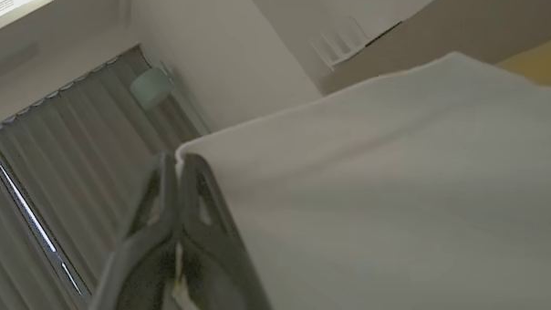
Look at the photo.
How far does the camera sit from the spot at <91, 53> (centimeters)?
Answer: Estimated at 345.4 centimeters.
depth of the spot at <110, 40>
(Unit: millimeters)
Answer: I'd say 3526 millimeters.
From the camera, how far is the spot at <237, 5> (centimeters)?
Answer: About 203.6 centimeters.
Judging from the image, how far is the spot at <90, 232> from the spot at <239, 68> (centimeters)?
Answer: Looks like 185.5 centimeters.
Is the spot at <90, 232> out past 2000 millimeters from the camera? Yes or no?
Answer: Yes
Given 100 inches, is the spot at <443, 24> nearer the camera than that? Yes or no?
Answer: Yes
